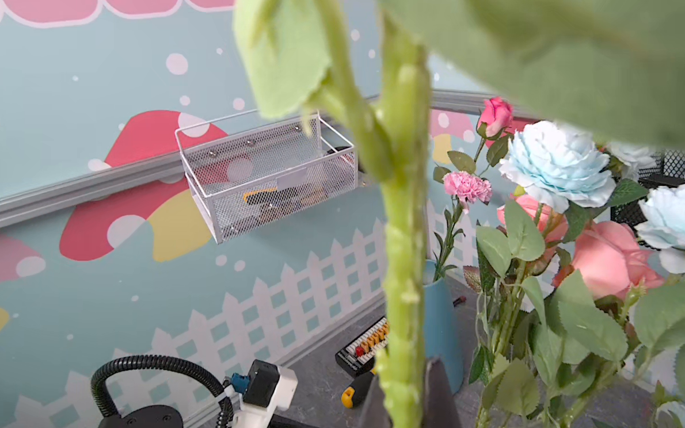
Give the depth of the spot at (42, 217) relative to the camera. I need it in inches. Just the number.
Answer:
24.2
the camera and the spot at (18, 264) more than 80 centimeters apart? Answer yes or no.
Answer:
no
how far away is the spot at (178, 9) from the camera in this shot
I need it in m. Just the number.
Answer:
0.624
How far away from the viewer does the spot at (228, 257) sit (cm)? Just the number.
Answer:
77.7
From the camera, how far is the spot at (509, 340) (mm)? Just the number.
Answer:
289
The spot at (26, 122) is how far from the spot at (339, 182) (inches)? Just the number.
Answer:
17.1
